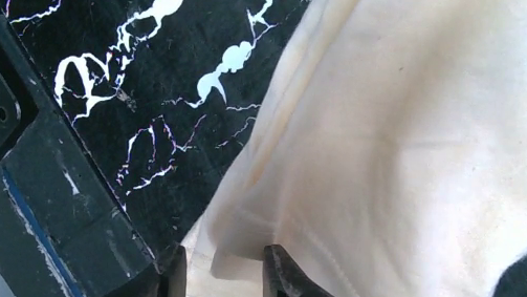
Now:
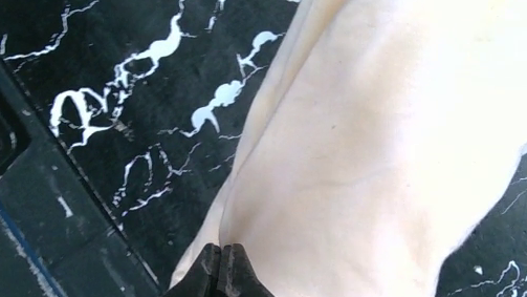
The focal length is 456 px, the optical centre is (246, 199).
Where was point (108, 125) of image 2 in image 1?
[110, 94]
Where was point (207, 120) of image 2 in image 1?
[214, 88]
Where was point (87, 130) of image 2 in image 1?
[90, 100]
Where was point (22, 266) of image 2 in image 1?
[31, 244]
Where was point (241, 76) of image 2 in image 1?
[251, 35]
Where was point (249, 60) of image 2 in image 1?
[261, 16]
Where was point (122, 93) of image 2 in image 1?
[124, 59]
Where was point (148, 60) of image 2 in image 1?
[151, 19]
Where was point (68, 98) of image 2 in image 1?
[71, 64]
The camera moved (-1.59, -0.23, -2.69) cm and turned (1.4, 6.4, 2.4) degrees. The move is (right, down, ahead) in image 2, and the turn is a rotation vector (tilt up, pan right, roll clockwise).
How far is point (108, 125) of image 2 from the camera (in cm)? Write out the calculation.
In image 1: (110, 94)
Lens distortion: small
With the camera's turn undone = (110, 94) rotated by (-1.4, -6.4, -2.4) degrees = (49, 109)
Disparity in x = 49 - 108 = -59 px
Pixels from centre = 49 - 246 = -197 px
Depth = (focal length * move right - pixels from centre * move ahead) / disparity = (456 * (-1.59) - (-197) * (-2.69)) / (-59) = (-725.04 - 529.93) / (-59) = -1254.97 / (-59) = 21.3 cm
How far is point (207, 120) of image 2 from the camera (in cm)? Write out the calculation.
In image 1: (214, 88)
Lens distortion: small
With the camera's turn undone = (214, 88) rotated by (-1.4, -6.4, -2.4) degrees = (158, 101)
Disparity in x = 158 - 207 = -49 px
Pixels from centre = 158 - 246 = -88 px
Depth = (focal length * move right - pixels from centre * move ahead) / disparity = (456 * (-1.59) - (-88) * (-2.69)) / (-49) = (-725.04 - 236.72) / (-49) = -961.76 / (-49) = 19.6 cm
